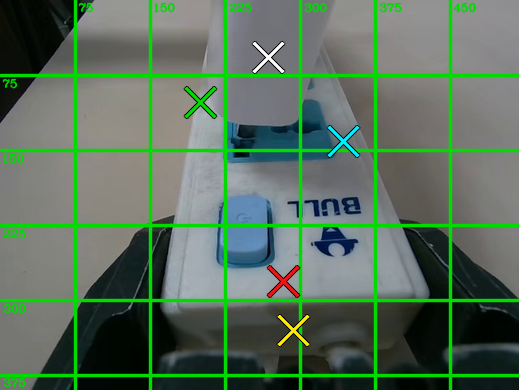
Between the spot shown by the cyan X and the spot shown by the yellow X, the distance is 0.05 meters.
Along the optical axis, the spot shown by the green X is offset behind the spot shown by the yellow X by 0.05 meters.
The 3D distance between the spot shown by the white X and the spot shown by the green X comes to 0.05 meters.
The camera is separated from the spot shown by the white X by 0.06 meters.
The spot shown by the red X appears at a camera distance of 0.06 meters.
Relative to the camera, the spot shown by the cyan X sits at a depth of 0.09 meters.
